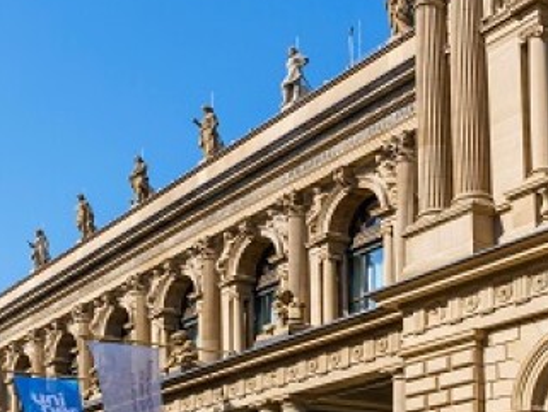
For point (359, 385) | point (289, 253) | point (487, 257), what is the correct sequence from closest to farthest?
1. point (487, 257)
2. point (359, 385)
3. point (289, 253)

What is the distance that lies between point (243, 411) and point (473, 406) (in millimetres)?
13741

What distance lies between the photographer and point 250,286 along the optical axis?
42.3 metres

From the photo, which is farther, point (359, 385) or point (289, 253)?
point (289, 253)

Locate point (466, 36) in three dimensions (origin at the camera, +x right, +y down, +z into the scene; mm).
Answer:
(3455, -3026, 26357)

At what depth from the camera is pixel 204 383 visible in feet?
129

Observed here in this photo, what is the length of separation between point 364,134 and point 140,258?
14.2m

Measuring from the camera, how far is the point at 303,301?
38.3m

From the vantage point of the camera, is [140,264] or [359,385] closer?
[359,385]

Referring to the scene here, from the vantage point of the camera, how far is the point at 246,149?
43.0 metres

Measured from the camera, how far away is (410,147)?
34.4m

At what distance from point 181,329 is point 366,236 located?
11.2 metres

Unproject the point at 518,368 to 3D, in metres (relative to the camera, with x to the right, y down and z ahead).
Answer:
(3.92, 2.61, 23.68)

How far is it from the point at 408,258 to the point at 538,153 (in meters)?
3.56

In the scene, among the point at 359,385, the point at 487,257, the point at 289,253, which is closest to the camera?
the point at 487,257

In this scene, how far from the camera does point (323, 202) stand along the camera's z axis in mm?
38108

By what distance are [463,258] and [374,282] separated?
12.4m

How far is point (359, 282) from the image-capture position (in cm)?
3748

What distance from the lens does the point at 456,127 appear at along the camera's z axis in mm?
26091

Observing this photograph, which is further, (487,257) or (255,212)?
(255,212)

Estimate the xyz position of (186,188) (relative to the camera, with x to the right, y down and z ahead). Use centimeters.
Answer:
(-272, -54, 4631)

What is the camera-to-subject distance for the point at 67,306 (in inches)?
2164

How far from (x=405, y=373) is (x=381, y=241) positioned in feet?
31.1
